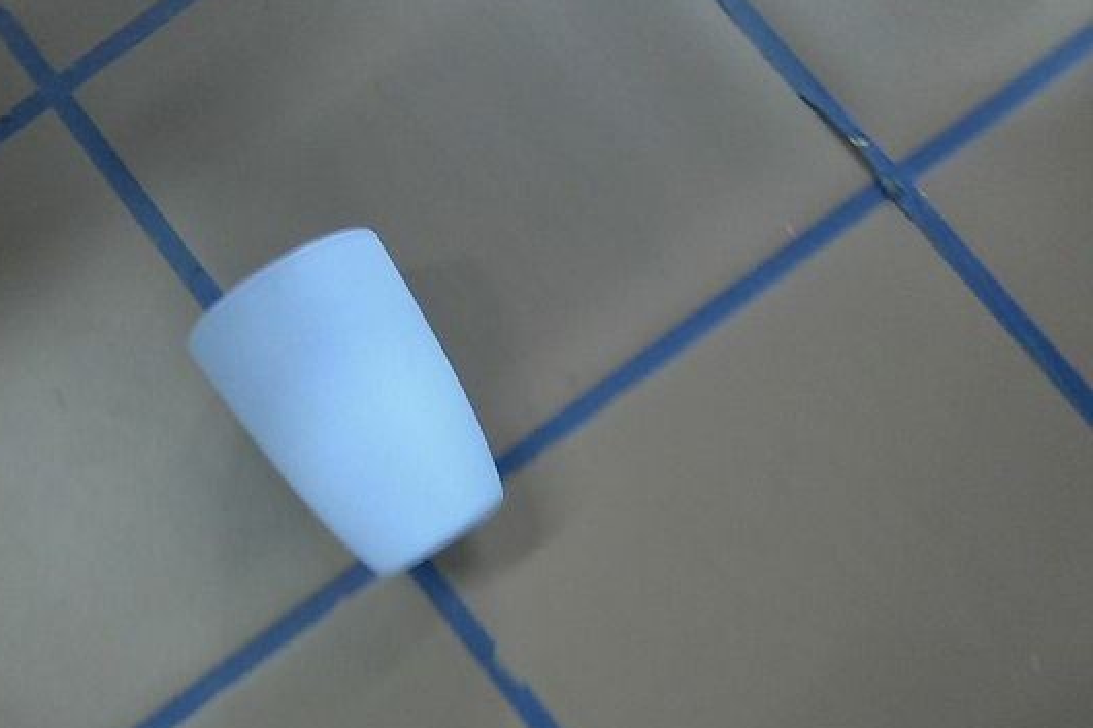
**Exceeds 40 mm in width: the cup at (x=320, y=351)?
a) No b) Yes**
b) Yes

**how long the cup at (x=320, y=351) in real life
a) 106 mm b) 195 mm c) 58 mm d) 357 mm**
a) 106 mm

